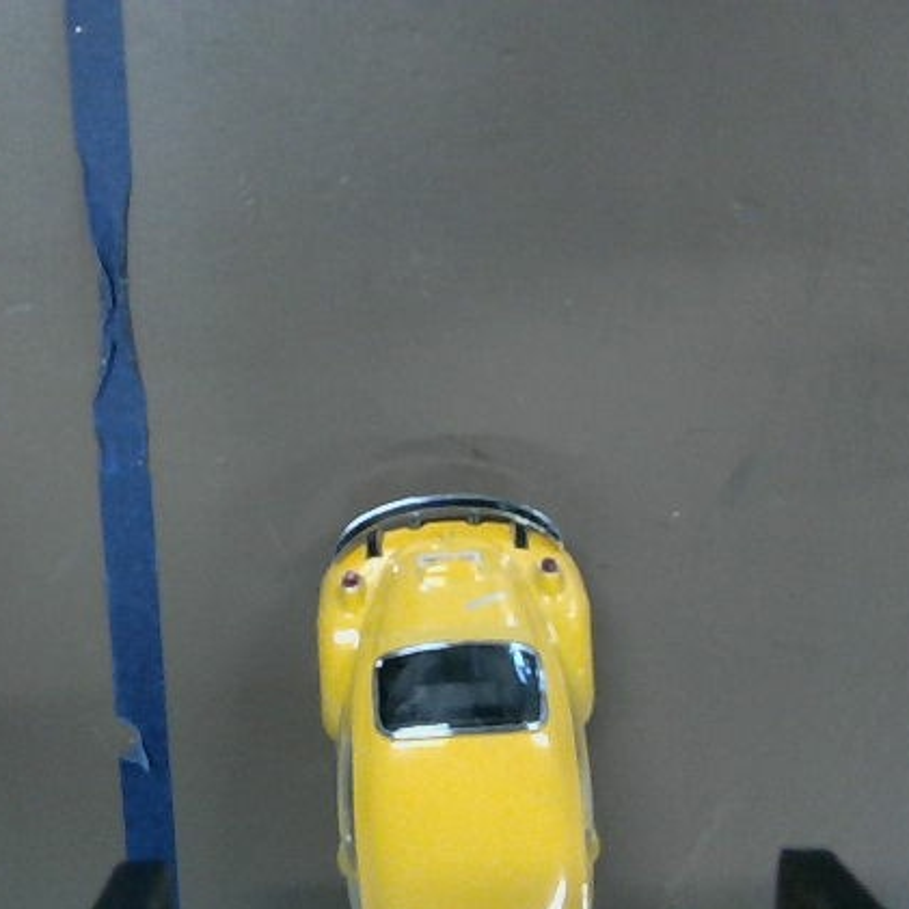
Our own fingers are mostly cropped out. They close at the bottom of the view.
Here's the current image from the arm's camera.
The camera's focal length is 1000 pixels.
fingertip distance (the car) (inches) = 1.7
